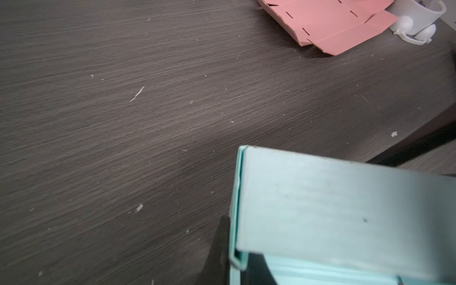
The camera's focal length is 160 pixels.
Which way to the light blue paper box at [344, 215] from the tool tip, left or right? Right
